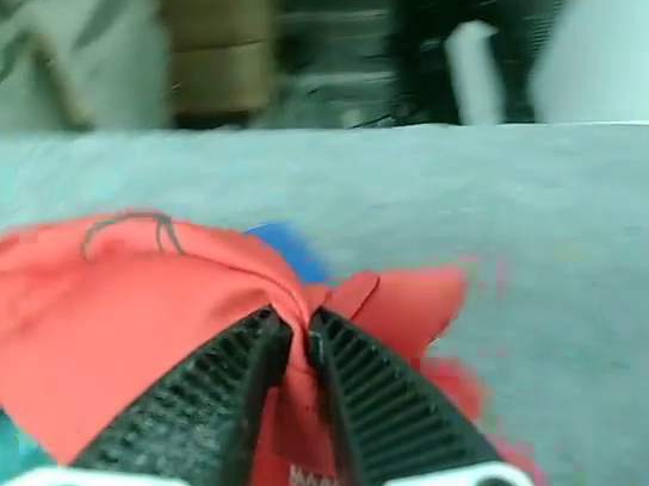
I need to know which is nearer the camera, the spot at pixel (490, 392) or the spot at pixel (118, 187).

the spot at pixel (490, 392)

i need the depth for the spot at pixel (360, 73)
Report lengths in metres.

1.173 meters

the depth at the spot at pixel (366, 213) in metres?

0.387 meters

